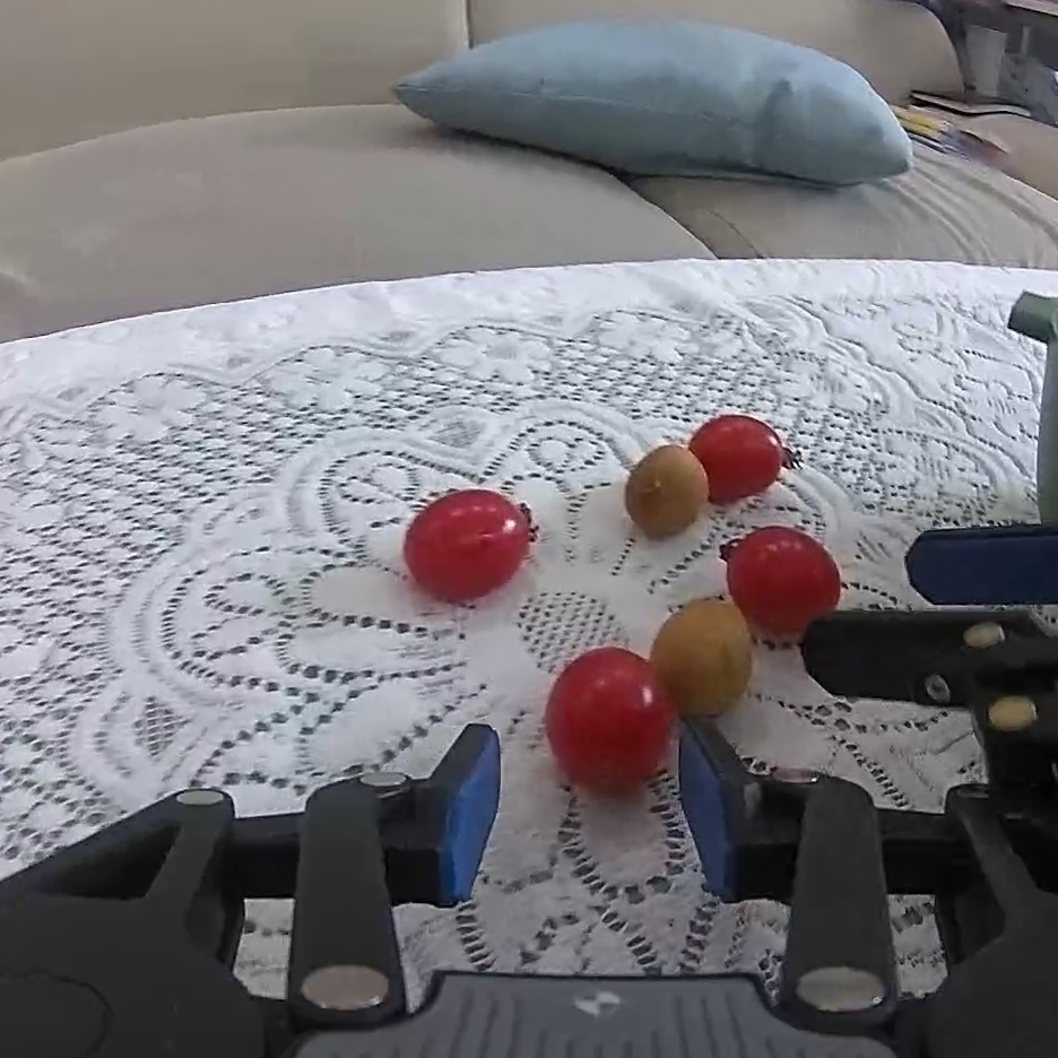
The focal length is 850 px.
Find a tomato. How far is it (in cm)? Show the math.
Pixel: (606, 703)
Edge pixels: (577, 659), (640, 784)
Apparent size = sqrt((640 - 577)^2 + (784 - 659)^2) = 140 px
Real size ≈ 3.1 cm
Distance from the camera = focal length * real size / apparent size = 850 * 3.1 / 140 = 18.8 cm
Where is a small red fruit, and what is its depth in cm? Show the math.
Pixel: (745, 453)
Edge pixels: (724, 415), (758, 493)
Apparent size = sqrt((758 - 724)^2 + (493 - 415)^2) = 85 px
Real size ≈ 2.8 cm
Distance from the camera = focal length * real size / apparent size = 850 * 2.8 / 85 = 28.0 cm
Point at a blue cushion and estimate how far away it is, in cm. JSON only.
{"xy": [625, 96], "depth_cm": 63.9}
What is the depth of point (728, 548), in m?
0.234
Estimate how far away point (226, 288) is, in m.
0.421
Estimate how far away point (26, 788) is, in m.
0.162
